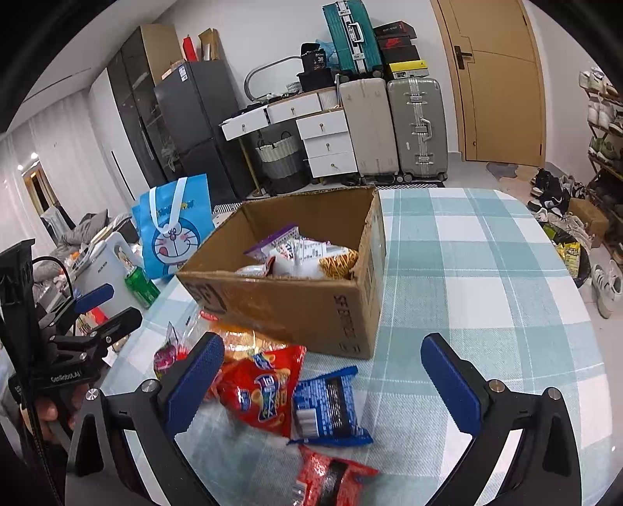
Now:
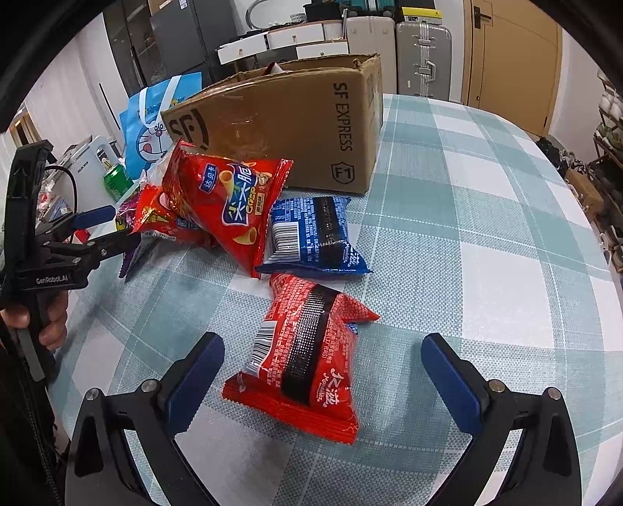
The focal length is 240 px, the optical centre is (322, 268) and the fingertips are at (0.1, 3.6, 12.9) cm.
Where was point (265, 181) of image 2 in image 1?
[285, 380]
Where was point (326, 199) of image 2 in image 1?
[335, 383]
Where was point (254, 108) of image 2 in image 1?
[265, 300]
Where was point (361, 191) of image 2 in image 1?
[366, 357]
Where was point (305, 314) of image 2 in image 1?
[325, 482]
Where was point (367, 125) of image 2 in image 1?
[367, 314]
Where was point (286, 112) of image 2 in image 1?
[295, 309]
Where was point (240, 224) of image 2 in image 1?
[272, 417]
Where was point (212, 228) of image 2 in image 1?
[250, 422]
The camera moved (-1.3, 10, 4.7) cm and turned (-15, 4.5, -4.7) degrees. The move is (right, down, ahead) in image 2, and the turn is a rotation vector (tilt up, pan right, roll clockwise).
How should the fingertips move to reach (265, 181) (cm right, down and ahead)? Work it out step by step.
In image 1: (285, 380)
Lens distortion: too large to triangulate
Depth by eye ≈ 15.5 cm
Right of the camera ≈ -4.0 cm
Down from the camera ≈ -6.1 cm
Offset = (right, down, depth) − fingertips = (-4.0, -6.1, 15.5) − (0.1, 3.6, 12.9) = (-4.1, -9.7, 2.6) cm
Is that point where the fingertips would close? no
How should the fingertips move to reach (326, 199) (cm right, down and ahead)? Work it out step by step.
In image 1: (335, 383)
Lens distortion: too large to triangulate
Depth by eye ≈ 17.0 cm
Right of the camera ≈ 0.3 cm
Down from the camera ≈ -5.1 cm
Offset = (right, down, depth) − fingertips = (0.3, -5.1, 17.0) − (0.1, 3.6, 12.9) = (0.2, -8.7, 4.1) cm
Is that point where the fingertips would close? no
